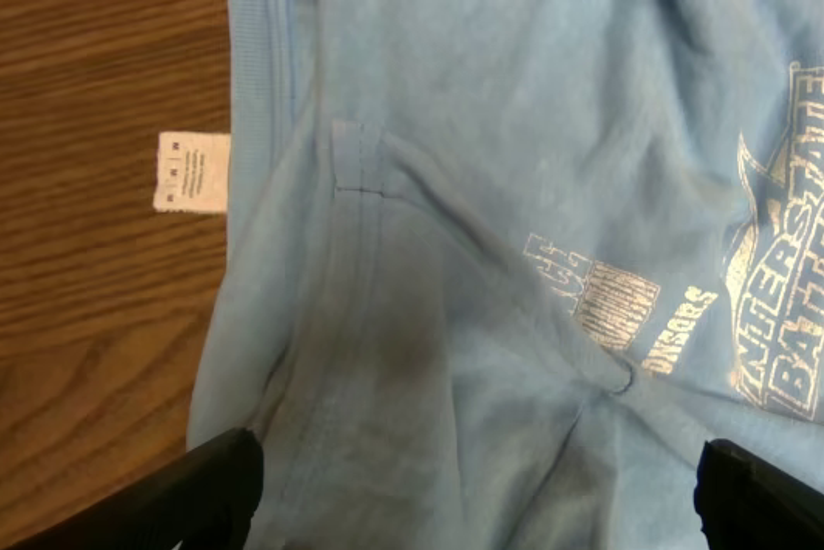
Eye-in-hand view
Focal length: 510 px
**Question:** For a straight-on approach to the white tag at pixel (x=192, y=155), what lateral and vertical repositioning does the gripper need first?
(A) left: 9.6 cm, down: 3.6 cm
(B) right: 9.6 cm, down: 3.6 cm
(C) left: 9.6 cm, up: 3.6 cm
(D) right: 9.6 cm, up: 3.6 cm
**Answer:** (C) left: 9.6 cm, up: 3.6 cm

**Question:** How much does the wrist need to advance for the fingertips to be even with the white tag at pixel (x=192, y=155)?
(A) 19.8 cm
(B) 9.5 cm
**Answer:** (B) 9.5 cm

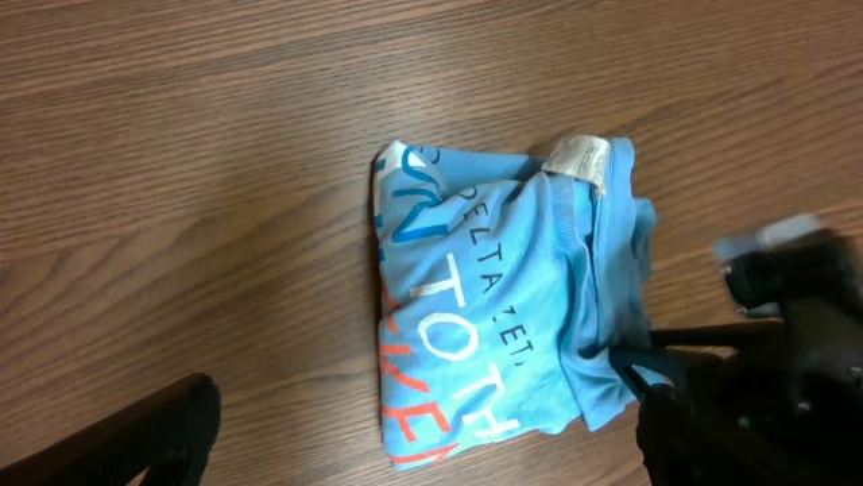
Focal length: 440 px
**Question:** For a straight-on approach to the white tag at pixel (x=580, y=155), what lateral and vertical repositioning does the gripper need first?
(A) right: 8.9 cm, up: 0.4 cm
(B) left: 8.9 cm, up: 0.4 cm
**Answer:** (A) right: 8.9 cm, up: 0.4 cm

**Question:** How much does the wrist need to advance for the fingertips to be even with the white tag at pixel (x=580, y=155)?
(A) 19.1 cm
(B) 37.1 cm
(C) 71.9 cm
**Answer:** (A) 19.1 cm

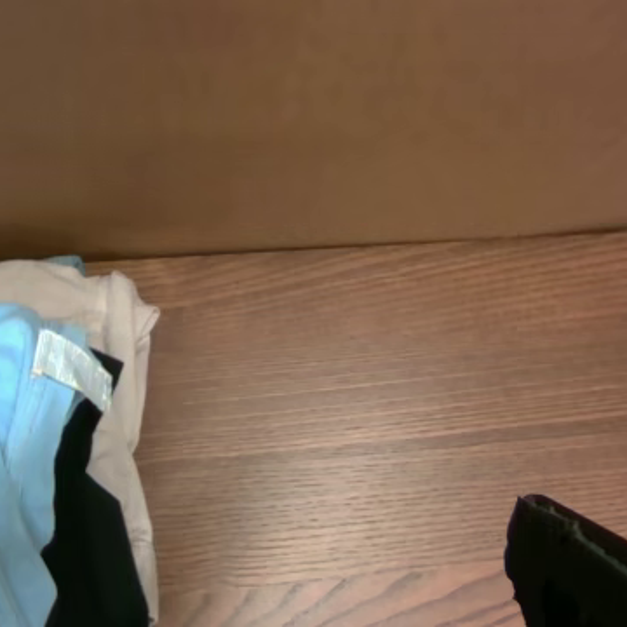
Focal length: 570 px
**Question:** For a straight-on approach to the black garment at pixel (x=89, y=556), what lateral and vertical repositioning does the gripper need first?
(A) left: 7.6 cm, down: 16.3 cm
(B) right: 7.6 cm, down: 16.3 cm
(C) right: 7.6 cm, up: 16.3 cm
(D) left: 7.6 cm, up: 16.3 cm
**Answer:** (A) left: 7.6 cm, down: 16.3 cm

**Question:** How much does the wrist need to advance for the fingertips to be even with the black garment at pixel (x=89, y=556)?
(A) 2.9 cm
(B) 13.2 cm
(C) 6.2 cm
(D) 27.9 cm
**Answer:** (B) 13.2 cm

